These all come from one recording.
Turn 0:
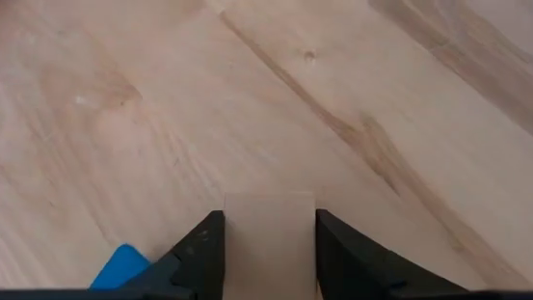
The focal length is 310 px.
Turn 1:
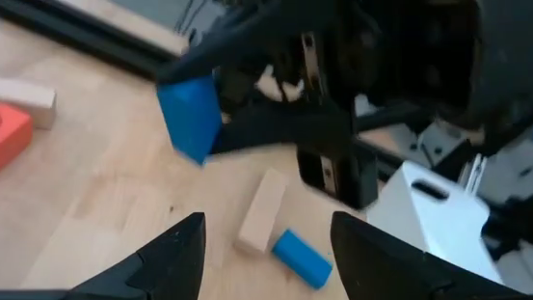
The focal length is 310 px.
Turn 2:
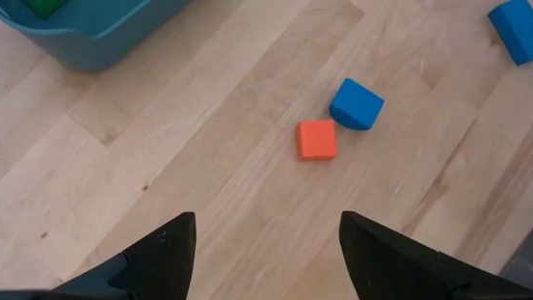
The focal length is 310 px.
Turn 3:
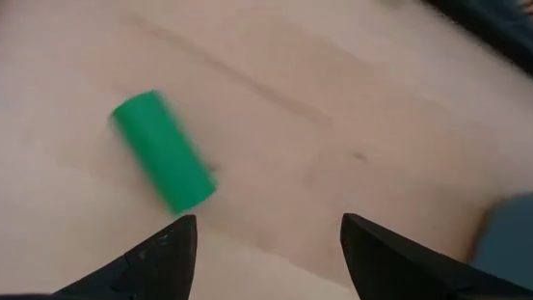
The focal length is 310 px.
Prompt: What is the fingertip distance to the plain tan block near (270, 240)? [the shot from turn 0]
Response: 0.004 metres.

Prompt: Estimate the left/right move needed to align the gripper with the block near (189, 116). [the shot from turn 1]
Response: Left: 0.029 metres.

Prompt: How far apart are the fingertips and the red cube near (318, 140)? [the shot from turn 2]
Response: 0.156 metres.

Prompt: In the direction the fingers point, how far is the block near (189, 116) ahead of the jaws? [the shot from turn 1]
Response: 0.026 metres.

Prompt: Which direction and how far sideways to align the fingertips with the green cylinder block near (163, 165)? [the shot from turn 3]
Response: Left: 0.046 metres.

